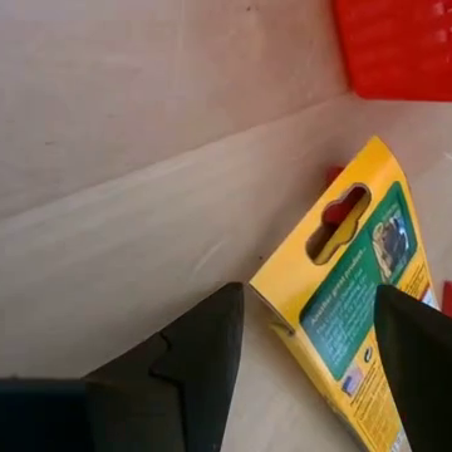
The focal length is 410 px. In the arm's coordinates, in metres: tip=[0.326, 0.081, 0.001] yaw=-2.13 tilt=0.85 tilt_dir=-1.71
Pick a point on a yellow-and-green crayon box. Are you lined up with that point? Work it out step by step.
Yellow-and-green crayon box: at (318, 280)
Spot straight below the gripper: (288, 297)
Gap right in the image ≈ 0.011 m
Gap up in the image ≈ 0.003 m
Image right, in the arm's axes = (cos(yaw), sin(yaw)) = (cos(-2.13), sin(-2.13)) = (-0.531, -0.848)
Image up, in the arm's axes = (-sin(yaw), cos(yaw)) = (0.848, -0.531)
Move = gap right × image right + gap up × image up = 0.011 × (-0.531, -0.848) + 0.003 × (0.848, -0.531) = (-0.003, -0.011) m
Goal = tip + move = (0.326, 0.081) + (-0.003, -0.011) = (0.323, 0.070) m
Length of the move = √((-0.003)² + (-0.011)²) = 0.011 m
Lined up (within 0.02 m)? 0.011 < 0.02, so yes
